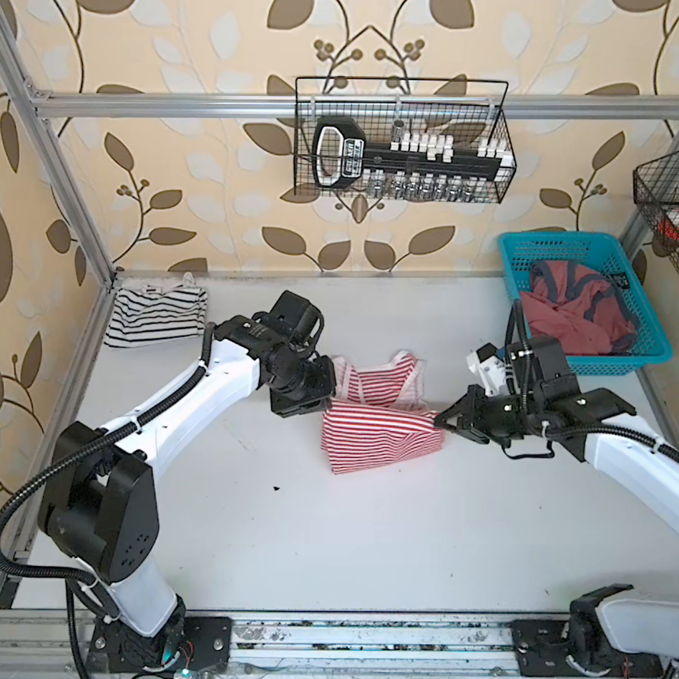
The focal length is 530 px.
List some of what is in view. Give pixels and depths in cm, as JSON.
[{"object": "black white striped tank top", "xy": [147, 313], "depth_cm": 112.2}, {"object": "black vial rack", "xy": [416, 166], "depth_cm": 84.9}]
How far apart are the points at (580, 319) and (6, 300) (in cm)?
107.8
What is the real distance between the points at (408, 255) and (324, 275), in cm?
20.4
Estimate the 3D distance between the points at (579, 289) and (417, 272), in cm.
35.5
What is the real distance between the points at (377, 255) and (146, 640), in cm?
87.4
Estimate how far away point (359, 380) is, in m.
1.039
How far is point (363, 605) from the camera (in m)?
0.798
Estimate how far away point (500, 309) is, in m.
1.177
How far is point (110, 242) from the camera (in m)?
1.203
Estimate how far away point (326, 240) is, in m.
1.195
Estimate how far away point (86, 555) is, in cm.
46.7
